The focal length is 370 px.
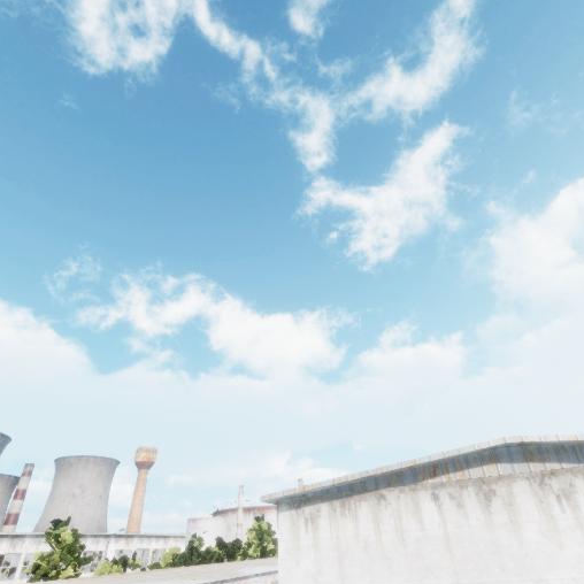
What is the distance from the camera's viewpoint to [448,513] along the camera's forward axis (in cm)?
1097

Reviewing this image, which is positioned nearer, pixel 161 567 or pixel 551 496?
pixel 551 496

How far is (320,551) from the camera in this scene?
1179cm

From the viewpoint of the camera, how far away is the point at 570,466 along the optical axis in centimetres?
1041

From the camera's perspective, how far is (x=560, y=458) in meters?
10.6

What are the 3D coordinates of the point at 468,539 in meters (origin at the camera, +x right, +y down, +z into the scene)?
(5.40, 7.62, 10.42)

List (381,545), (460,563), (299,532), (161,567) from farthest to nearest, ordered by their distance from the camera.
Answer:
(161,567), (299,532), (381,545), (460,563)

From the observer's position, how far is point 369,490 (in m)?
12.2

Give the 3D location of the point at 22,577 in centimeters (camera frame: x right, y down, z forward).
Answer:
(-4279, 4630, 5858)

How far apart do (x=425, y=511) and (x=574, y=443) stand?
503 centimetres

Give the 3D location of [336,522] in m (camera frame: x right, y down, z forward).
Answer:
(1.57, 8.03, 12.07)

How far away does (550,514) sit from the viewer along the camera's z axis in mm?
9989

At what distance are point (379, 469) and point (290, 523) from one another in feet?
12.6

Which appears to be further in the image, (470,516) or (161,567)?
(161,567)

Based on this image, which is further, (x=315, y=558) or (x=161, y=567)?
(x=161, y=567)

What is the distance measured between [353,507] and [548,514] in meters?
5.89

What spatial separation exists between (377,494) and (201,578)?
1876cm

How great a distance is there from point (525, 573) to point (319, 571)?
616cm

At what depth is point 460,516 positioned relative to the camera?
1081cm

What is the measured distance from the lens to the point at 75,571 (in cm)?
3051

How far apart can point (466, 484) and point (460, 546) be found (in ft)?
5.81

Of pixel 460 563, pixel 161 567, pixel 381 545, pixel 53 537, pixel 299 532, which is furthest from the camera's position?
pixel 161 567

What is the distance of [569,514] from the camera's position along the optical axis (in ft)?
32.2
